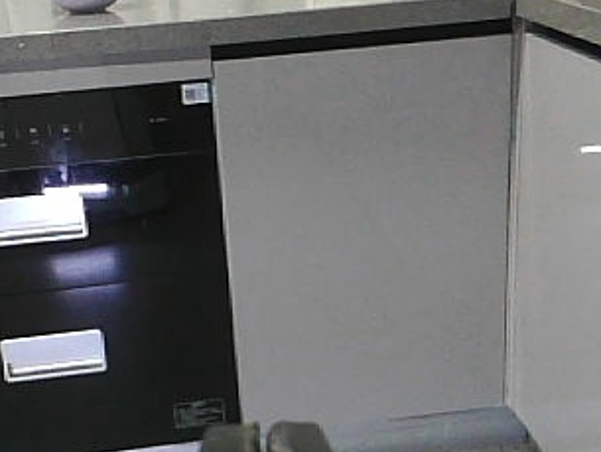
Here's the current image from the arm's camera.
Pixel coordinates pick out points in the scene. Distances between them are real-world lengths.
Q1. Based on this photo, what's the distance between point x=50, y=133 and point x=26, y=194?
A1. 0.10 m

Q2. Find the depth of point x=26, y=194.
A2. 1.47 m

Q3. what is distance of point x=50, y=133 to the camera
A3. 1.45 m

